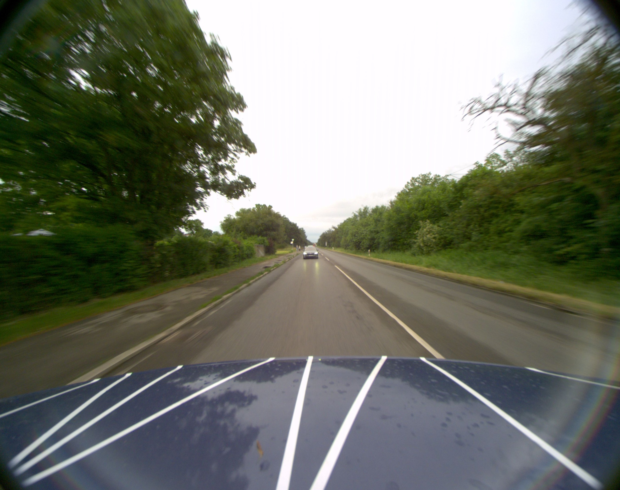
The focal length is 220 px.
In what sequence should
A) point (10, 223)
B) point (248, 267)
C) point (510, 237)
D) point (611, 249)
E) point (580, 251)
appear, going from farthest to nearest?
point (248, 267), point (510, 237), point (580, 251), point (611, 249), point (10, 223)

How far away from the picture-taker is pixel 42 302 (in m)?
5.34

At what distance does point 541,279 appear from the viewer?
882cm

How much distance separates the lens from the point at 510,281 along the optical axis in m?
8.64

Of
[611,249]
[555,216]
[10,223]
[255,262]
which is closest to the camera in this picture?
[10,223]

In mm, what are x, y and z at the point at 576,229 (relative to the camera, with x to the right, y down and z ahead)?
(10015, -697, 8228)

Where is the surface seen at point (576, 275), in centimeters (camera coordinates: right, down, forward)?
(1018, 110, 836)

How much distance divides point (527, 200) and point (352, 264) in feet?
36.1

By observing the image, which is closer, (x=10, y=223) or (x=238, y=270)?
(x=10, y=223)

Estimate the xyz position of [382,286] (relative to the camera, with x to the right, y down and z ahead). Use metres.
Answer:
(2.79, 1.52, 8.53)

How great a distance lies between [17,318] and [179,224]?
20.8ft

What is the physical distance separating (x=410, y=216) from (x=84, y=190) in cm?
2557

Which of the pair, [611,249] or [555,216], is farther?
[555,216]

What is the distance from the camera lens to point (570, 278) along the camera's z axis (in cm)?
834

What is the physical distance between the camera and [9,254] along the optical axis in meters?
4.57

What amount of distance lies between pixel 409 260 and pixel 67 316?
1881 centimetres

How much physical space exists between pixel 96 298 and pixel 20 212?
3.74 meters

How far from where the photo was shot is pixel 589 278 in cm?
754

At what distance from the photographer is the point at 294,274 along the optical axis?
13.0m

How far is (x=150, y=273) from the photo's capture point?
8.63m

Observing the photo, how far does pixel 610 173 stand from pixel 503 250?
21.8 feet

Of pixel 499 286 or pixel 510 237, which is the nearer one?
pixel 499 286

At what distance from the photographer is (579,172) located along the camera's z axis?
8.05 m
